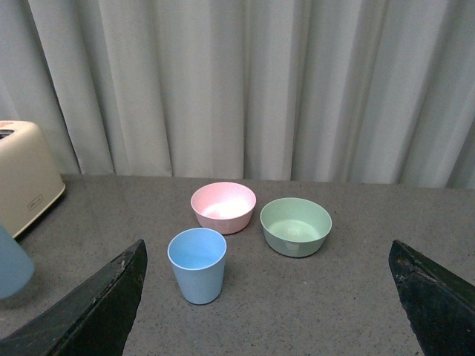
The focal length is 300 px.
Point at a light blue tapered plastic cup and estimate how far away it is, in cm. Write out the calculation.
Pixel: (197, 250)
Edge pixels: (197, 228), (197, 303)
Apparent size = 303 - 228 = 75 px
Real size ≈ 10.0 cm
Depth = focal length · real size / apparent size = 300 · 10.0 / 75 = 40.0 cm
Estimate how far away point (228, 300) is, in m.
0.409
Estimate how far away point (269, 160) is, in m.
0.689
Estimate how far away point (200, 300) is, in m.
0.395
